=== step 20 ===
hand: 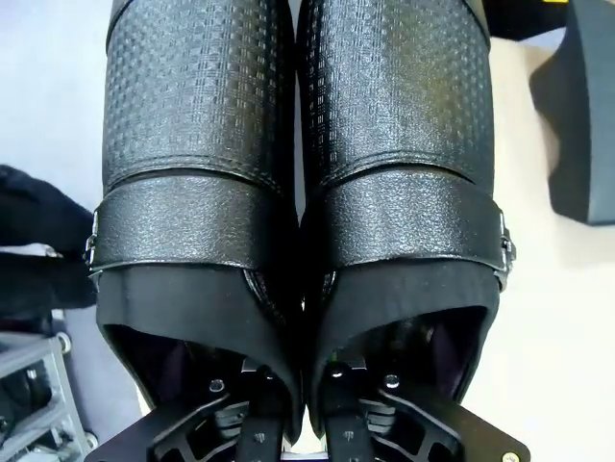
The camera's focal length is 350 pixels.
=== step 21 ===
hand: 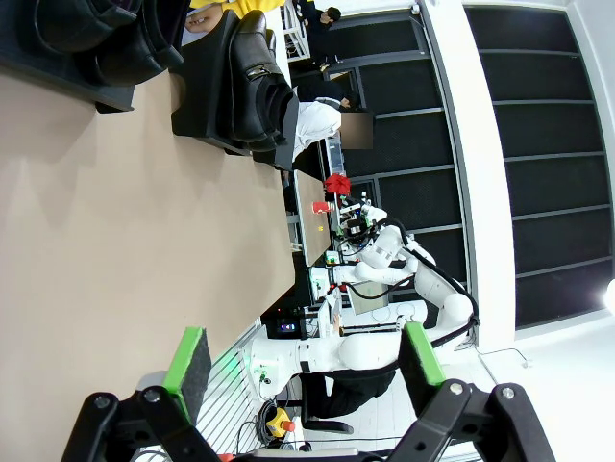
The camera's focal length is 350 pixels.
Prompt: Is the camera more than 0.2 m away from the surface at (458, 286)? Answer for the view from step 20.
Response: No.

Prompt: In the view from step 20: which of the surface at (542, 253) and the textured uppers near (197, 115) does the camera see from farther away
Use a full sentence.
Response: Of the two, the surface at (542, 253) and the textured uppers near (197, 115), the farther is the surface at (542, 253).

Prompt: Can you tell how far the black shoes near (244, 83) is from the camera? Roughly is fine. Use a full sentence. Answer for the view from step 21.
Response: The camera sees the black shoes near (244, 83) at a depth of 0.54 m.

